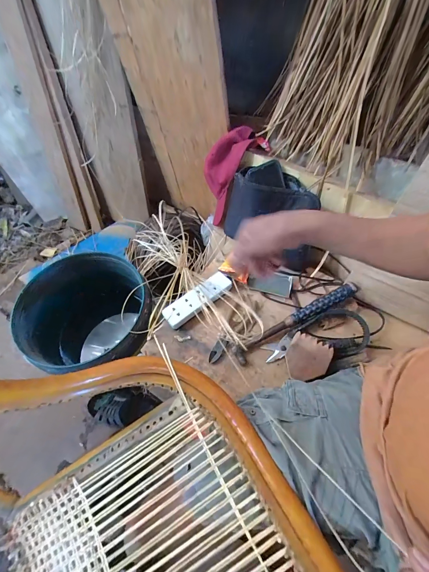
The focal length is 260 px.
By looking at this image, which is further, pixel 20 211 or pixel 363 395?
pixel 20 211

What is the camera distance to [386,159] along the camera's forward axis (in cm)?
58.2

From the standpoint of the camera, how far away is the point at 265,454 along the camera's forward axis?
366 mm

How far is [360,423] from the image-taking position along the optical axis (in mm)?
364

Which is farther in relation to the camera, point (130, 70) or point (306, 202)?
point (130, 70)

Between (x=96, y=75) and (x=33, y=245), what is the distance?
34.31 inches

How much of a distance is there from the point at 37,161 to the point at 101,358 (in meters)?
1.182

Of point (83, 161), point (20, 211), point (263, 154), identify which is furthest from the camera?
point (20, 211)

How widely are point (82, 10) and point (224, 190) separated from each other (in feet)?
2.076

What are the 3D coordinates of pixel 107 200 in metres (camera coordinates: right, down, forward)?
(-0.525, -0.417, 1.257)

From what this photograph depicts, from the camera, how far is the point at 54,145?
1058 millimetres

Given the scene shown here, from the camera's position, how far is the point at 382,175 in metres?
0.599

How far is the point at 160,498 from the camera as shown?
37.1 cm

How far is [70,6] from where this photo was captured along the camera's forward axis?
0.701 m

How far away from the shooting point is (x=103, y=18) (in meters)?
0.691

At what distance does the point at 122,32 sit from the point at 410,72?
0.711 metres

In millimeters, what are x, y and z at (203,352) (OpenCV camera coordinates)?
(-24, 140, 536)

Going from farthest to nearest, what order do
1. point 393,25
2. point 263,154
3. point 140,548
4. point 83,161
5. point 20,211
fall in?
point 20,211 > point 83,161 > point 263,154 > point 393,25 > point 140,548

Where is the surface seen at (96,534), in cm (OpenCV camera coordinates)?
(-16.9, 35.5, 36.7)

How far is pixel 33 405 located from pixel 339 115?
76.5 centimetres

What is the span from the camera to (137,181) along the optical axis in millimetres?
1019

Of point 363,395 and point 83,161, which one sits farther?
point 83,161

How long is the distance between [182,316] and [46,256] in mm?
1069
